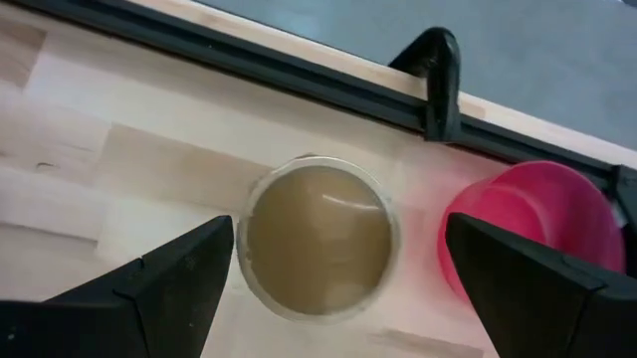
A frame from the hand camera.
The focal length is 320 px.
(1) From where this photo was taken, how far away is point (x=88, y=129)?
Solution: 20.5cm
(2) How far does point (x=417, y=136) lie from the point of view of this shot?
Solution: 24.0cm
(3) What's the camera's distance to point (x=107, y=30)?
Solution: 20.4cm
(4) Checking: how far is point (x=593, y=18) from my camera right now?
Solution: 128.0cm
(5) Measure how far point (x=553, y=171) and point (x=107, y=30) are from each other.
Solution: 30.4cm
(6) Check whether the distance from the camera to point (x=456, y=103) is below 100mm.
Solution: no
